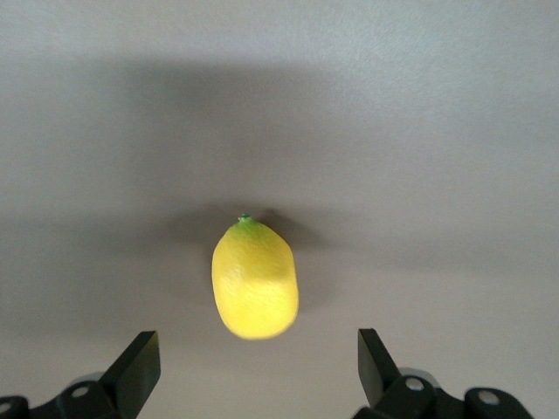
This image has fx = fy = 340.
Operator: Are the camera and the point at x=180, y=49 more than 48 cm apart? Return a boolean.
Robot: false
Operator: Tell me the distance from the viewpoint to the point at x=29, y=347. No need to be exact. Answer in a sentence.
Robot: As far as I can tell, the point at x=29, y=347 is 32 cm from the camera.
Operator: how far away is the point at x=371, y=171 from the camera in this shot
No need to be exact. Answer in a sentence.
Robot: In this image, the depth of the point at x=371, y=171 is roughly 24 cm.
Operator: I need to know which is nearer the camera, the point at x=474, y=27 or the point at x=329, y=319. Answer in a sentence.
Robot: Between the point at x=329, y=319 and the point at x=474, y=27, the nearer to the camera turns out to be the point at x=474, y=27.
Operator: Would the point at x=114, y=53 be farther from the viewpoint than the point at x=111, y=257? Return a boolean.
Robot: false
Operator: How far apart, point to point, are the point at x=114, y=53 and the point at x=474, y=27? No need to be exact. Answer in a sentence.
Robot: From the point at x=114, y=53 to the point at x=474, y=27 it is 23 cm.
